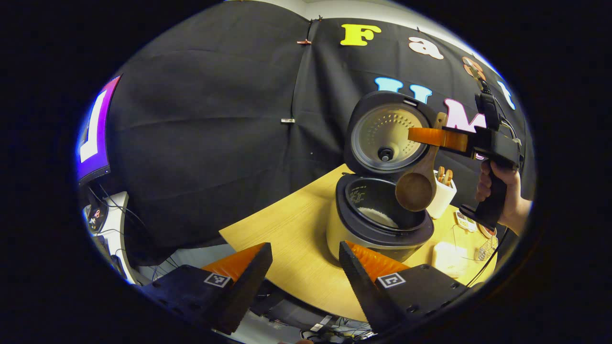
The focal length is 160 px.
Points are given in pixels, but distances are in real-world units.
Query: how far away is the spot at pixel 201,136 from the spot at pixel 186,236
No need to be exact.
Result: ~65 cm.
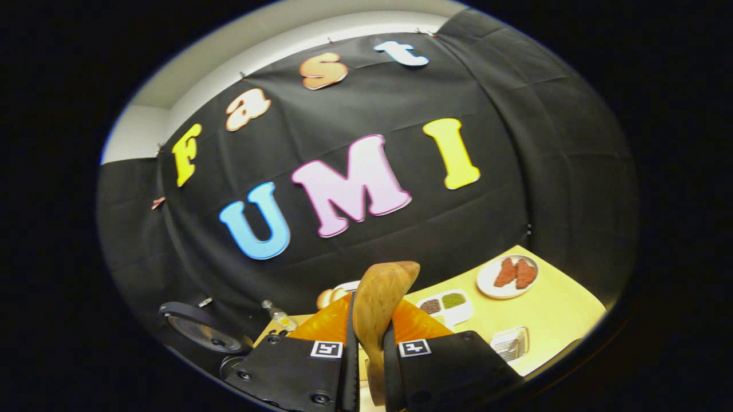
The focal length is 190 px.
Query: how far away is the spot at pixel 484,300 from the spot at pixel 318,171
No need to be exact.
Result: ~74 cm.
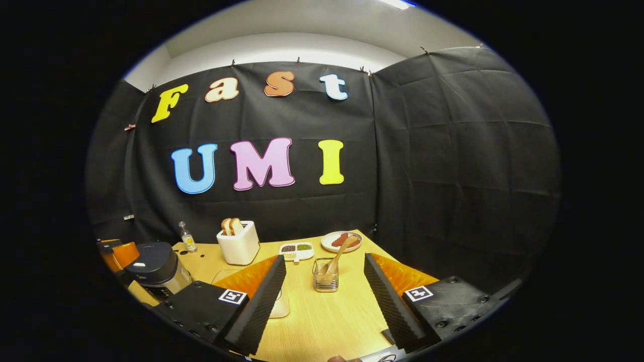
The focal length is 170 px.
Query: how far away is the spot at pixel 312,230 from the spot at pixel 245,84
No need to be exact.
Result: ~124 cm.
